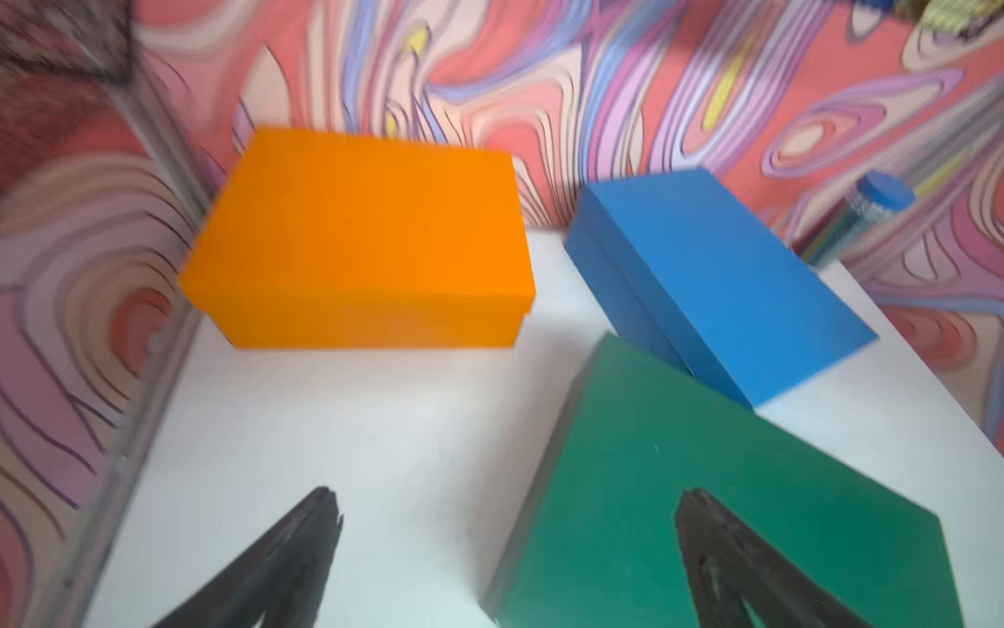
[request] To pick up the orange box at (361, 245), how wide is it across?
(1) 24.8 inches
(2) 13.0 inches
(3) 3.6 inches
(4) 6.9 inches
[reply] 2
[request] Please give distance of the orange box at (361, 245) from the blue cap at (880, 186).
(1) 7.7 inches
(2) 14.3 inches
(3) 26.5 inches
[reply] 3
